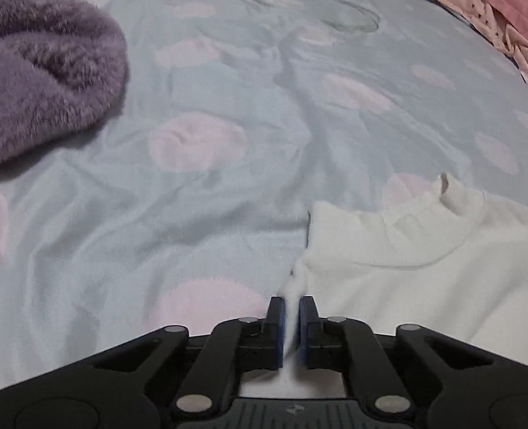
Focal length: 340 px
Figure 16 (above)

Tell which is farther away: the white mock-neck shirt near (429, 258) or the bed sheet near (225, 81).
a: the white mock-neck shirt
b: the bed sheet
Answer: b
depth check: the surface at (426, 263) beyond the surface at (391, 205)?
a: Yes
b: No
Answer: b
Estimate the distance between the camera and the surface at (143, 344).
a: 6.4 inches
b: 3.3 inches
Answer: b
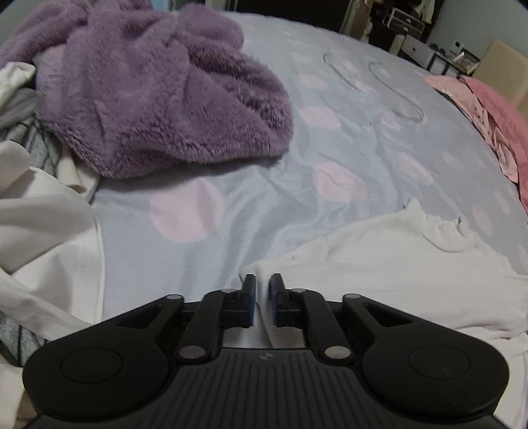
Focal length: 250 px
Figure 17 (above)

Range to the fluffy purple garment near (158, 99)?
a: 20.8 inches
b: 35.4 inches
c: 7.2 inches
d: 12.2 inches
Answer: c
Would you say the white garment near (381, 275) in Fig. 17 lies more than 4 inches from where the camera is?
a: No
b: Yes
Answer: b
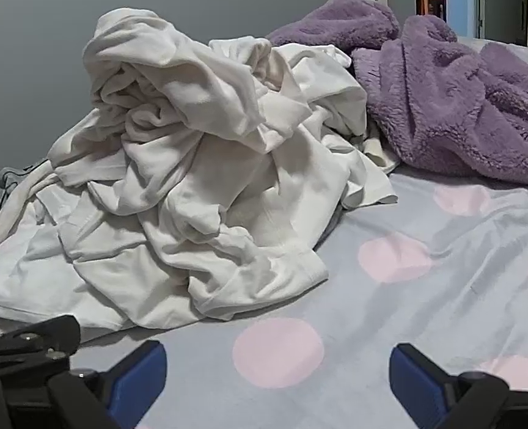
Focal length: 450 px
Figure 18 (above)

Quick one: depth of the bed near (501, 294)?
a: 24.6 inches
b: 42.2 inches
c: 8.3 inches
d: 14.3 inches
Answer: d
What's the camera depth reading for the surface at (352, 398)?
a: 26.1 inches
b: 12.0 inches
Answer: b
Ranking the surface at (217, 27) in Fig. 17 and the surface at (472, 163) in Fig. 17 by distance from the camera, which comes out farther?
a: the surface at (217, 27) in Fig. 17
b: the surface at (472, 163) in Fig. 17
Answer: b
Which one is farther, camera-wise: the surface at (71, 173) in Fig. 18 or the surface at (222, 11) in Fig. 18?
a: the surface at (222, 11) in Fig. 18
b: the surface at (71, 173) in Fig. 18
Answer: a
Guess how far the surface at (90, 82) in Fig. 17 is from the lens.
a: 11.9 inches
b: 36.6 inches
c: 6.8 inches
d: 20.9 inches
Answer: c
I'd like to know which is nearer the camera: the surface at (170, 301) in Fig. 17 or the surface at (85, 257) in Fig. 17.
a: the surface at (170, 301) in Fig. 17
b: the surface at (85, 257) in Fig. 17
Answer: a
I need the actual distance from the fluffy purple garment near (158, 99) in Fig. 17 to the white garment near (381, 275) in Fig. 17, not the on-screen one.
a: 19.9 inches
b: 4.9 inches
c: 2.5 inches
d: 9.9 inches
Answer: d
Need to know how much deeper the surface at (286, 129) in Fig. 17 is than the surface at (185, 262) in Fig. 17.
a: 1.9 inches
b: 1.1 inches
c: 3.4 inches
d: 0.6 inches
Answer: c
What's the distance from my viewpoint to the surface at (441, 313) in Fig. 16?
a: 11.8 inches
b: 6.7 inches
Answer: b
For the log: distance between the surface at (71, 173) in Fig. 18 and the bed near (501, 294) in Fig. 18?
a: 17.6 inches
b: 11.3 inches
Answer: a
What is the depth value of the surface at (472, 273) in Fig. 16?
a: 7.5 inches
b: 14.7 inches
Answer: a
